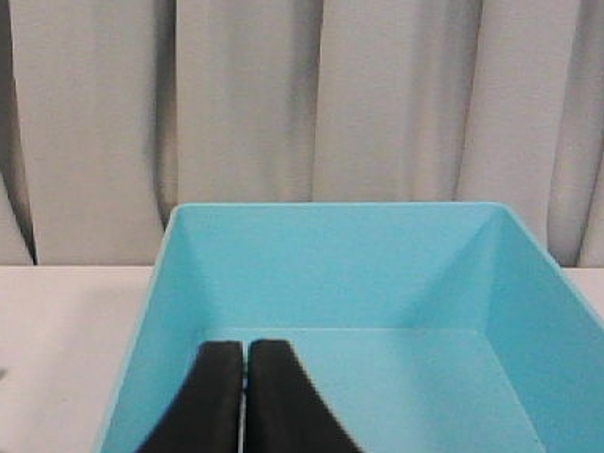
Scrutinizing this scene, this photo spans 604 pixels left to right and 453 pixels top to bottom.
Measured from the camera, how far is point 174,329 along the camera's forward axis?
492 mm

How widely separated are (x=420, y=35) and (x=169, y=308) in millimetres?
289

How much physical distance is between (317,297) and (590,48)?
0.968ft

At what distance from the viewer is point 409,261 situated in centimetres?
57.0

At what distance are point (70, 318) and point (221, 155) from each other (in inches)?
7.04

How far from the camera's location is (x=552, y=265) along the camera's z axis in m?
0.468

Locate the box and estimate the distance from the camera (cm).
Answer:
[136, 384], 37.3 cm

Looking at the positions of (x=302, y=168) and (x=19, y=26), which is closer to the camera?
(x=19, y=26)

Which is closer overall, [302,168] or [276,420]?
[276,420]

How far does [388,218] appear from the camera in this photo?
1.831 ft

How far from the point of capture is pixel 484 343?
1.889ft

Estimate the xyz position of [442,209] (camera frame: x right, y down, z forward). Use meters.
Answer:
(0.099, -0.012, 0.558)

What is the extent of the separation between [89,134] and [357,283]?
249mm

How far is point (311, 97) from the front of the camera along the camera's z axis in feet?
2.103

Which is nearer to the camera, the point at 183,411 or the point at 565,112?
the point at 183,411

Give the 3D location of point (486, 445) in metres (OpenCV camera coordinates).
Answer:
(0.109, 0.130, 0.476)

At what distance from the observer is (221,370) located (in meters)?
0.101

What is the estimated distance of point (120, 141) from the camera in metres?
0.629
